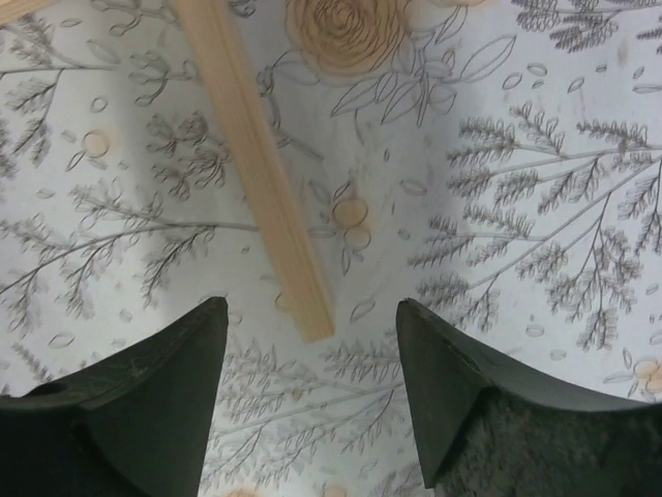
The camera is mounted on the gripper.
- Can you tell how far point (467, 390) is from the camera? Tell me briefly.
- Judging by eye, point (467, 390) is 8.1 cm from the camera.
- Report the depth value at point (240, 61). Answer in a sentence.
- In this image, the depth of point (240, 61) is roughly 14.2 cm.
- Tell me the distance between the camera and point (178, 153). Tell me briefly.
- Point (178, 153) sits 15.6 cm from the camera.
- What's the camera's distance to point (620, 343)? Tell me briefly.
- The z-distance from the camera to point (620, 343) is 18.0 cm.
- What's the camera's distance to point (619, 308)? Answer in a sentence.
- Relative to the camera, point (619, 308) sits at a depth of 17.6 cm.
- Give the depth of point (590, 141) relative to the camera. Answer in a sentence.
- From the viewpoint of this photo, point (590, 141) is 15.7 cm away.
